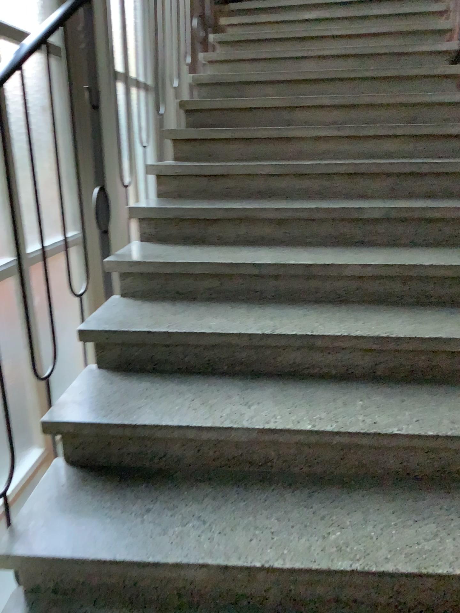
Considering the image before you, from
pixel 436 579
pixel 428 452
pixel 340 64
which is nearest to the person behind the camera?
pixel 436 579

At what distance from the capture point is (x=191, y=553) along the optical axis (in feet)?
3.80

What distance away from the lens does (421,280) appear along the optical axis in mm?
1851

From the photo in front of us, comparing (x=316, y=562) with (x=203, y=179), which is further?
(x=203, y=179)

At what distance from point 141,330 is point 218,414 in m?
0.41

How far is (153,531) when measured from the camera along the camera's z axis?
1222 millimetres

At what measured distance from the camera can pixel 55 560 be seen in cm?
116

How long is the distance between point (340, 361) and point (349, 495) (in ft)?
1.42

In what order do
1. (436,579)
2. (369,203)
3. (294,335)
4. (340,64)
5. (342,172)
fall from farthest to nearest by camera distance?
1. (340,64)
2. (342,172)
3. (369,203)
4. (294,335)
5. (436,579)

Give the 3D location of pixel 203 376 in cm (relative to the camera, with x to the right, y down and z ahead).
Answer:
(-8, 25, 167)

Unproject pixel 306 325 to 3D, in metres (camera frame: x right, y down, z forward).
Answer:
(0.26, 0.09, 1.70)

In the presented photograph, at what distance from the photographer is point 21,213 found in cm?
248

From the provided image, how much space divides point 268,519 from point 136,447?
420 millimetres

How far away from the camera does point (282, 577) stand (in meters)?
1.17

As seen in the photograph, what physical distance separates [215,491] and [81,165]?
1839 mm

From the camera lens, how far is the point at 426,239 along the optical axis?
2.02 m

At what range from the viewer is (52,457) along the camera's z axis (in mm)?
1527

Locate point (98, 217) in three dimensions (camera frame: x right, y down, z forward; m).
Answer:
(-0.62, -0.39, 2.40)

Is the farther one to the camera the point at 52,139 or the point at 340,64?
the point at 340,64

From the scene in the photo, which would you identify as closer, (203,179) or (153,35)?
(203,179)

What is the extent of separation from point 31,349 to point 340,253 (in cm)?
116

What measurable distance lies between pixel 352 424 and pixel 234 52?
2.99m

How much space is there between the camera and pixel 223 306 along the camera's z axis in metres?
1.87
